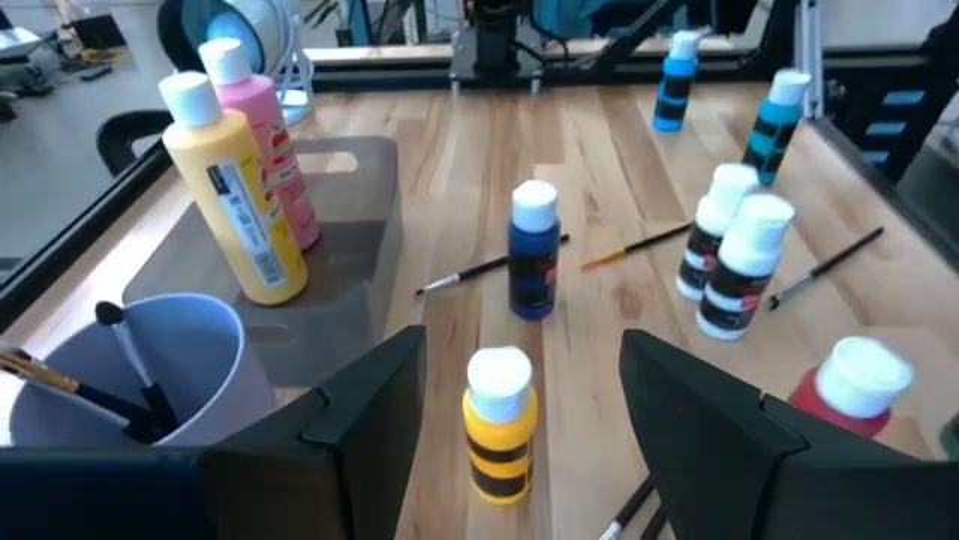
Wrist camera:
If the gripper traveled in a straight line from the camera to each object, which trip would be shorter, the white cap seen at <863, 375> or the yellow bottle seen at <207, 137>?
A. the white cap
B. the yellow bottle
A
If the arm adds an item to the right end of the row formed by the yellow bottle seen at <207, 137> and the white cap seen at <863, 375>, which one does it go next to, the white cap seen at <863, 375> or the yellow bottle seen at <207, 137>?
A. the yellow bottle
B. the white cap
B
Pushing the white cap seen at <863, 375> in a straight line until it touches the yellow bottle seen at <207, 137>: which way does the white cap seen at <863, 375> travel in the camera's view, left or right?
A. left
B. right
A
